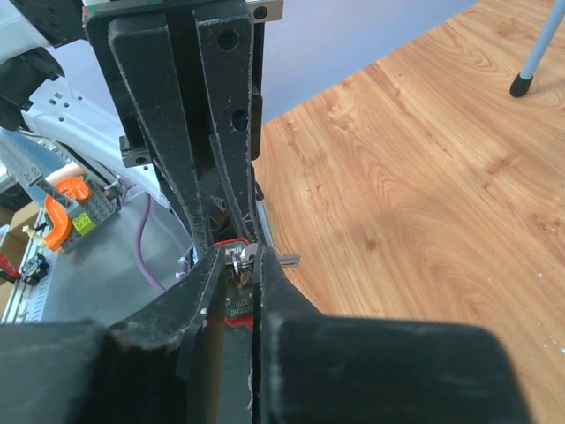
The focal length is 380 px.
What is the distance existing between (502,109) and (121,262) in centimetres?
61.9

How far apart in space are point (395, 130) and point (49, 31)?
444mm

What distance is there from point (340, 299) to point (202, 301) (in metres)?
0.361

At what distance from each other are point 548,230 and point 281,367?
0.435 meters

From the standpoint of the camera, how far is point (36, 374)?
30mm

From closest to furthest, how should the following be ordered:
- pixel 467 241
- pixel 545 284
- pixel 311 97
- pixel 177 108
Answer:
1. pixel 177 108
2. pixel 545 284
3. pixel 467 241
4. pixel 311 97

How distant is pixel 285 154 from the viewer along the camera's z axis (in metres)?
0.632

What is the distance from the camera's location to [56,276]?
27.98 inches

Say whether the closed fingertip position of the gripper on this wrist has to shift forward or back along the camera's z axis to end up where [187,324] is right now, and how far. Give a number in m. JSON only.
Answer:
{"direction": "back", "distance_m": 0.073}

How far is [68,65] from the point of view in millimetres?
603

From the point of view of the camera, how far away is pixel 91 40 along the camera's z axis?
0.134 m

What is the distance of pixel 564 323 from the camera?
0.335 m

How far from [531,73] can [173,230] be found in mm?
544

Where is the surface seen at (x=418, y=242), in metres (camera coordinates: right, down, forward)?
(0.151, 0.034, 0.435)

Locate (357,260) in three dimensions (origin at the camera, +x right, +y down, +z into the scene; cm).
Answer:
(8.8, 5.7, 45.6)

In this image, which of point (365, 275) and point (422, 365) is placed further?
point (365, 275)

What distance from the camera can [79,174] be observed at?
2.596 ft

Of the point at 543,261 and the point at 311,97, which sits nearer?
the point at 543,261

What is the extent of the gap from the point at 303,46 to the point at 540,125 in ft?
1.297

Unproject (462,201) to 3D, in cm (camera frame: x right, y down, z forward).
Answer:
(20.1, -1.2, 44.3)

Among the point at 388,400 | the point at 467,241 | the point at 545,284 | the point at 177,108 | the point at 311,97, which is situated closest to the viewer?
the point at 388,400

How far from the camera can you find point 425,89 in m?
0.578

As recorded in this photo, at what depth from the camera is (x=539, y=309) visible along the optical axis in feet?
1.144

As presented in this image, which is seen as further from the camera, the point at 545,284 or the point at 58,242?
the point at 58,242

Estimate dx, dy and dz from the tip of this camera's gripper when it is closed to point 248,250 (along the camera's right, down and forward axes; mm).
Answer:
(5, -2, 5)

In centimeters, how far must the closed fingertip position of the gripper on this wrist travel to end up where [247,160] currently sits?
4.2

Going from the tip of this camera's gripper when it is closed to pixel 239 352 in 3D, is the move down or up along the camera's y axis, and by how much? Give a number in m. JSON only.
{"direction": "down", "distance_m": 0.147}
